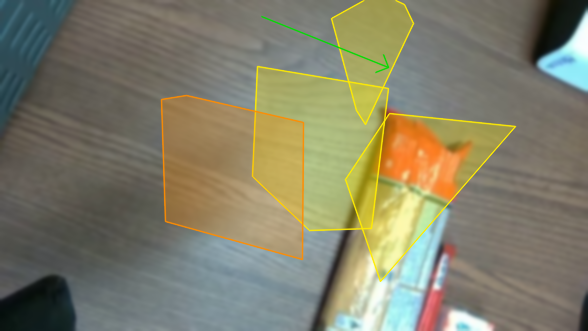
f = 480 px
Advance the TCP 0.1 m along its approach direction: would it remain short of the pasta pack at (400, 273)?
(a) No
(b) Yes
(b)
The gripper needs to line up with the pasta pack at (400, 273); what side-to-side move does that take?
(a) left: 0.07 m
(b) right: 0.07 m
(b)
